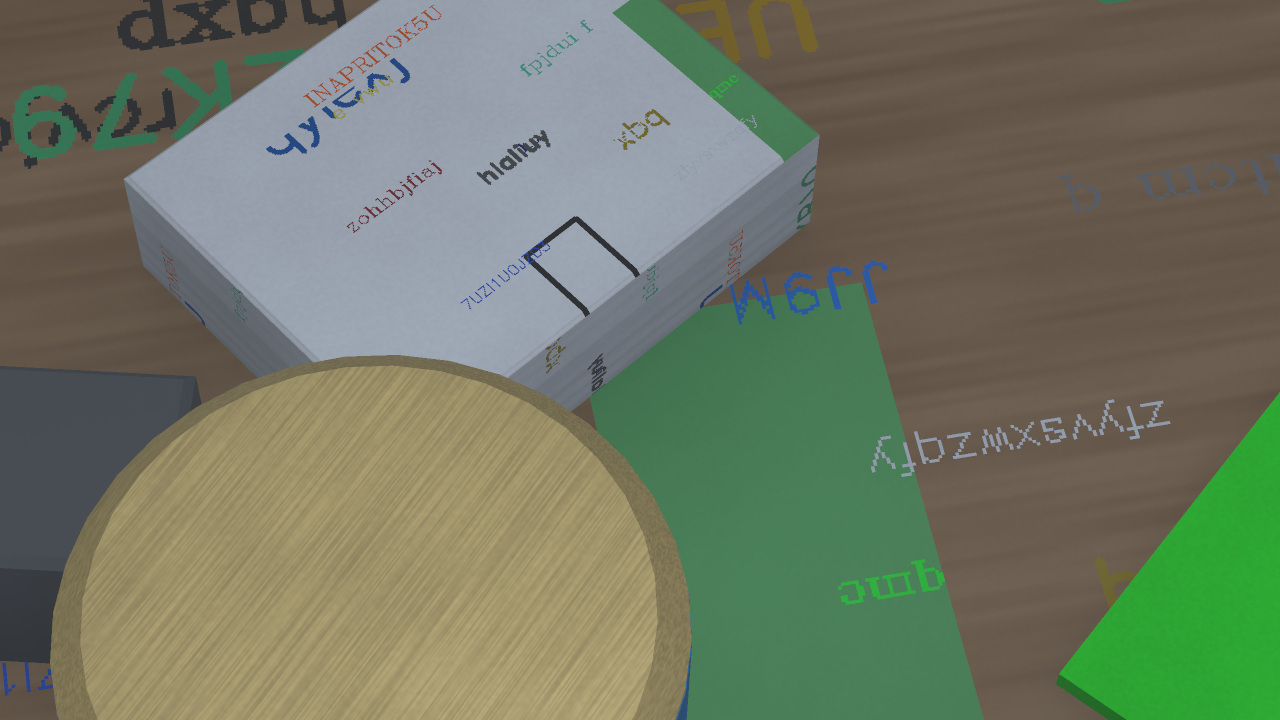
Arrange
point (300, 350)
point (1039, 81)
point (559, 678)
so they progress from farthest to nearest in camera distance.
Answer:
point (1039, 81) > point (300, 350) > point (559, 678)

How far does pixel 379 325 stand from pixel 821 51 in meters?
0.108

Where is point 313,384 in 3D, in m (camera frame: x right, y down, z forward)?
(-0.039, 0.003, 0.353)

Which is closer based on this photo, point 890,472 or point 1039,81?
point 890,472

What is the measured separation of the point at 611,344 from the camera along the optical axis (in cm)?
47.3

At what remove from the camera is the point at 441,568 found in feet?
1.118

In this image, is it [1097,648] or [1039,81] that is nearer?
[1097,648]

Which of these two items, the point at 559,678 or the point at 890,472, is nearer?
the point at 559,678

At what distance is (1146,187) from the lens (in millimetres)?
506

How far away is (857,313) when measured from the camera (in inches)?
19.33

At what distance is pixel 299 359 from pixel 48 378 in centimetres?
3.9

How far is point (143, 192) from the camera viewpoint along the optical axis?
0.469 meters

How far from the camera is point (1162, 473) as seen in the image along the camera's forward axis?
1.561 feet

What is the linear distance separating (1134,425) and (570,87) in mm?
107

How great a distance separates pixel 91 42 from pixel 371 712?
8.68 inches

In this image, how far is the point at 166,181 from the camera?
18.51 inches

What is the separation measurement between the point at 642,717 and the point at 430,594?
0.094 feet

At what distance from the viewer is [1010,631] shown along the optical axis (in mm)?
460

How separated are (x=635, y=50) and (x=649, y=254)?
0.040 meters

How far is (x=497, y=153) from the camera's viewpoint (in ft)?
1.555

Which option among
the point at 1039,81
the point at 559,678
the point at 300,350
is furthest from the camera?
the point at 1039,81

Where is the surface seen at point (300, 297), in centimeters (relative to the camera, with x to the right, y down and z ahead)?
(-5.3, -1.0, 45.9)

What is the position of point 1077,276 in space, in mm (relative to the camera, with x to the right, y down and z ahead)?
(74, -14, 496)
